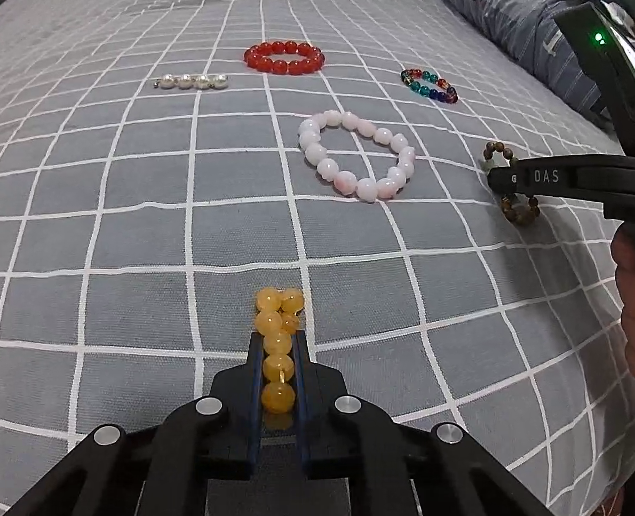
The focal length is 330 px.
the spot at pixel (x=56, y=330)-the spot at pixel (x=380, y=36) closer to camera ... the spot at pixel (x=56, y=330)
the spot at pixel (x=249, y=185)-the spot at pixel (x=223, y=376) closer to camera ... the spot at pixel (x=223, y=376)
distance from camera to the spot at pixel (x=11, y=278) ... 11 cm
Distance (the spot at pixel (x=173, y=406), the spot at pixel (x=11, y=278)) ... 11 cm
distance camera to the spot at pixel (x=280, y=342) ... 10 cm
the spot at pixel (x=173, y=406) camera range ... 10 cm
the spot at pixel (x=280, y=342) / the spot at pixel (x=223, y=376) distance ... 2 cm
